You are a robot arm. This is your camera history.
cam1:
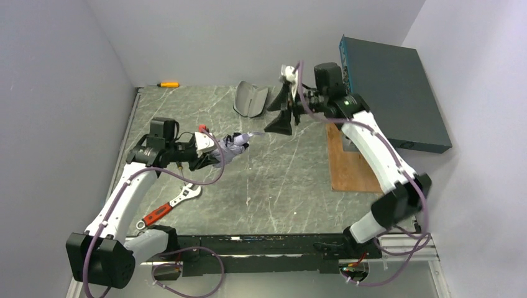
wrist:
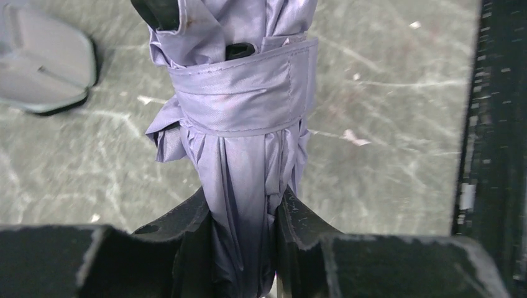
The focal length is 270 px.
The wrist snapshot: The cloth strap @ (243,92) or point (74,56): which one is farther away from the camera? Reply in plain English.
Of the cloth strap @ (243,92) and point (74,56), the more distant from the viewpoint is point (74,56).
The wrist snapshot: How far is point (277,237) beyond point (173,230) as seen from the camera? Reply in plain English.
Behind point (173,230), at a greater camera distance, sits point (277,237), by 2.3 centimetres.
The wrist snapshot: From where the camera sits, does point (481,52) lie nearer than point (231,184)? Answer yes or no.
No.
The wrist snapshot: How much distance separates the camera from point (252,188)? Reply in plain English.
The camera's distance to point (252,188) comes out to 9.8 centimetres.
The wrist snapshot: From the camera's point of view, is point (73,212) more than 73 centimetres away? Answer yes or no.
No.
